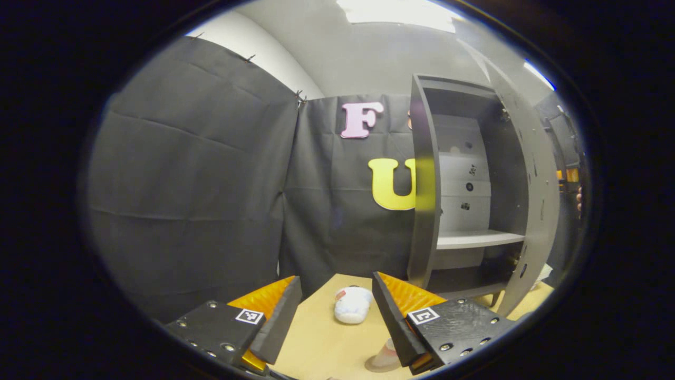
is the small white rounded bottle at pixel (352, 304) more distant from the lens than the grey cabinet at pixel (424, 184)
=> no
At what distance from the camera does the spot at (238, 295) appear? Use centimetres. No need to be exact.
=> 61 centimetres
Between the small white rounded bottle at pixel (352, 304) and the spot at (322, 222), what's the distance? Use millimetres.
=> 608 millimetres
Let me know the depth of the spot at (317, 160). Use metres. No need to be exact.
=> 1.05 metres
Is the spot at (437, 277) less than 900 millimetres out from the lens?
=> yes
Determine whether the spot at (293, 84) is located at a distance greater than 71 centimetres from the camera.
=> yes
